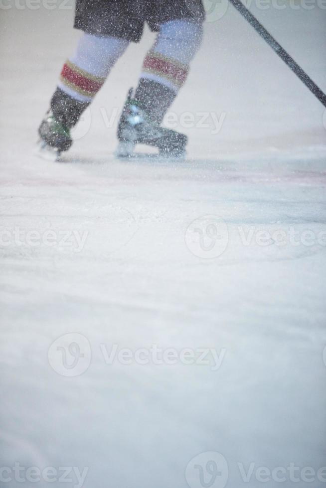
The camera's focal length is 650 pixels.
If I drew a straight line from the skate blade holder at <159, 156> to the white hockey sock at <172, 53>, how long would it be? Roughly is fine. Reply in plain English.
Answer: Estimated: 0.4 m.
The black ice skate at <59, 125>: how wide? Roughly is fine. Reply in plain English.
Answer: I'd estimate 0.1 m.
Does the white hockey sock at <172, 53> stretch wider than 0.07 m? (yes/no)
Answer: yes
i need the depth for the black ice skate at <59, 125>
Roughly is fine. Reply in plain English.
Answer: Its depth is about 2.6 m.
How far from the camera would you say the white hockey sock at <172, 53> is? Roughly is fine. Reply in plain English.
Answer: Depth: 2.6 m.
